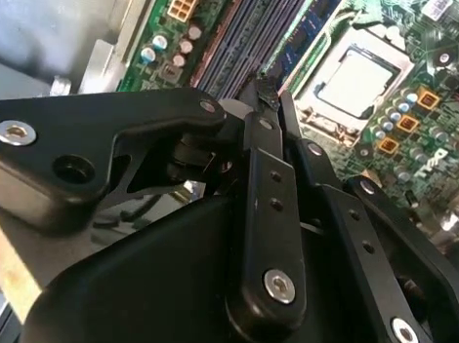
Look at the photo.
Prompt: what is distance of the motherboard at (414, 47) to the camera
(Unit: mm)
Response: It's roughly 216 mm from the lens.

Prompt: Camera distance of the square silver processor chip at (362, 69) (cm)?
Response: Somewhere near 22 cm.

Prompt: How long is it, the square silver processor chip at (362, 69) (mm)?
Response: About 66 mm.

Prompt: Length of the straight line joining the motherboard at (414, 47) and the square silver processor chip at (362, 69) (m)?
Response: roughly 0.03 m

